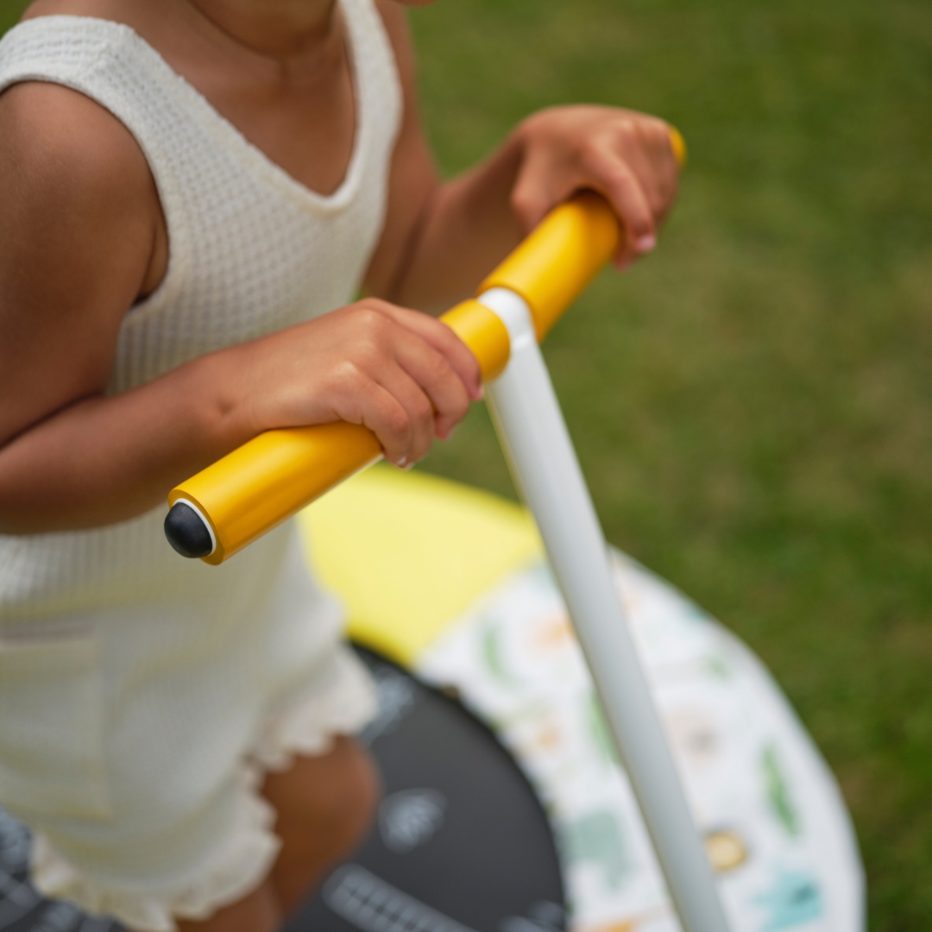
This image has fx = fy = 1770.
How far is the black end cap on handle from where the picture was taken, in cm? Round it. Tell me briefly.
It's about 74 centimeters away.
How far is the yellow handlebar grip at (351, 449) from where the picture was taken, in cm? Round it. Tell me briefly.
The depth is 78 centimeters.
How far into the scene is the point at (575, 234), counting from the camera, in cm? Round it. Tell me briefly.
It's roughly 96 centimeters from the lens.
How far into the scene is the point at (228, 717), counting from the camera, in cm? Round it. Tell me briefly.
It's 110 centimeters away.
